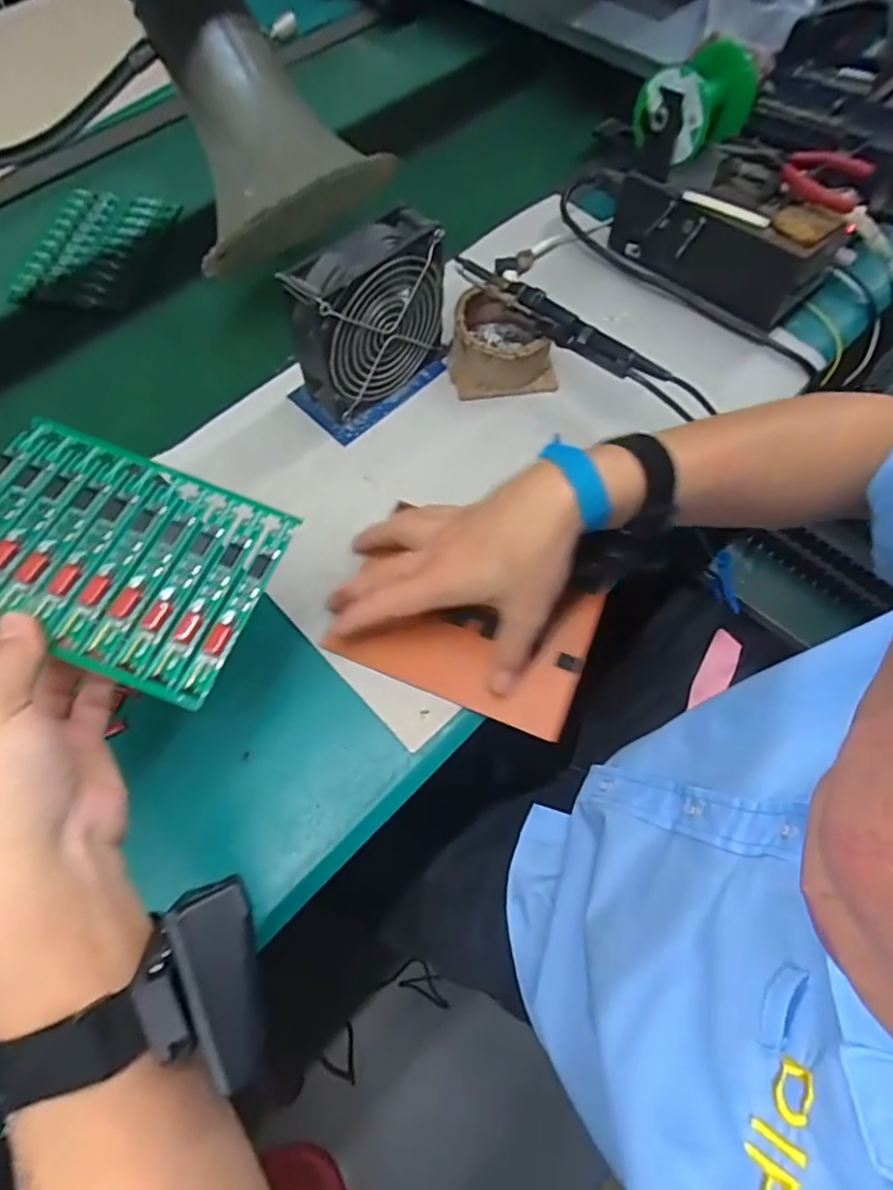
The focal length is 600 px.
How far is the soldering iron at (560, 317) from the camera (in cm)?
48.0
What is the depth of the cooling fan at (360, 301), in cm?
46.9
